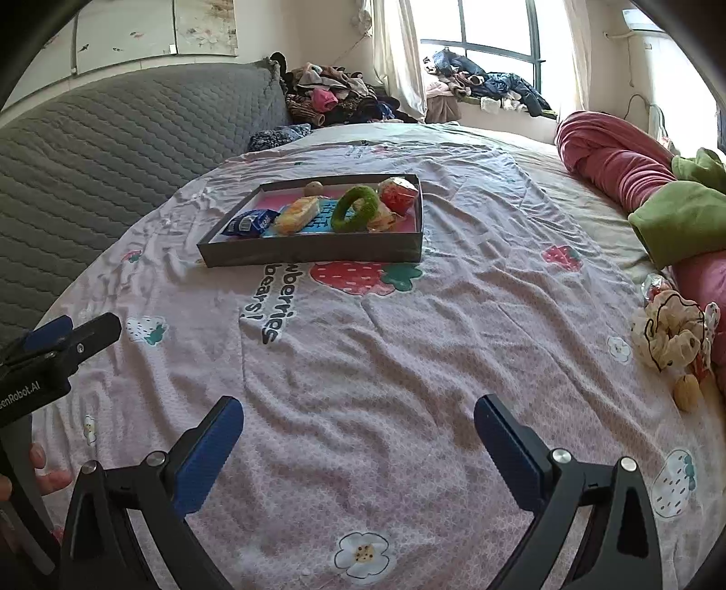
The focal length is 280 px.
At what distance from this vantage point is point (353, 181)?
1.557 feet

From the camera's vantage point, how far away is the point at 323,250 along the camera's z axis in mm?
321

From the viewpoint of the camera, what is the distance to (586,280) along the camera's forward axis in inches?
9.95

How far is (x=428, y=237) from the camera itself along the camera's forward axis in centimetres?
34.7

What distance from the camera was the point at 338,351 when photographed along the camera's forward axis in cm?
21.6

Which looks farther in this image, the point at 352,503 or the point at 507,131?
the point at 507,131

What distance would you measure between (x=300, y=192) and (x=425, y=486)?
20.43 inches

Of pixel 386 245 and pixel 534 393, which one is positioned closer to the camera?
pixel 534 393

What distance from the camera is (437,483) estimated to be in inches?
5.34

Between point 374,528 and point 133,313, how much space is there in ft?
1.22

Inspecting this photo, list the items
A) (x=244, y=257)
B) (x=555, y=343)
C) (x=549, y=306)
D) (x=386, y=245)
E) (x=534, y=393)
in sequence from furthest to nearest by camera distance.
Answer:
(x=244, y=257)
(x=386, y=245)
(x=549, y=306)
(x=555, y=343)
(x=534, y=393)

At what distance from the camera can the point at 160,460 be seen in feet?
0.20

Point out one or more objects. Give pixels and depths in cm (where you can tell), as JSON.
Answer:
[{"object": "blue snack packet", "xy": [247, 223], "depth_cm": 37.6}, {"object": "yellow wrapped bun", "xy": [296, 214], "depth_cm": 36.5}, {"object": "green ring", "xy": [356, 205]}, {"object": "dark shallow tray", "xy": [314, 250], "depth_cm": 32.3}]

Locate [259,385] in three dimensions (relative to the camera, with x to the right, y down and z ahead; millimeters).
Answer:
(-77, 52, 197)

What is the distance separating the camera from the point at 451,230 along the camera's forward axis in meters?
0.35

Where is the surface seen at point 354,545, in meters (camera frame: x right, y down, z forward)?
(-0.003, 0.122, 0.112)

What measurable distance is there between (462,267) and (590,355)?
163 millimetres

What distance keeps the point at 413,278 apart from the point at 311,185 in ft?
0.98
